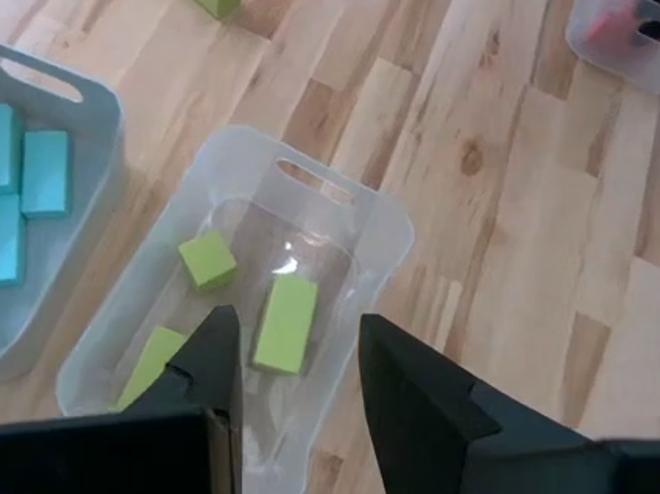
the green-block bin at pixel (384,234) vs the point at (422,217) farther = point at (422,217)
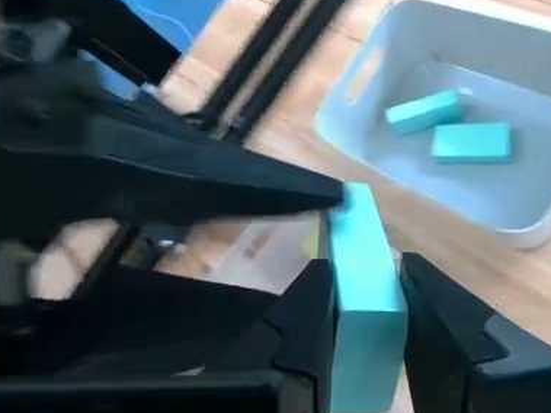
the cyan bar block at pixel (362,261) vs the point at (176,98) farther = point at (176,98)
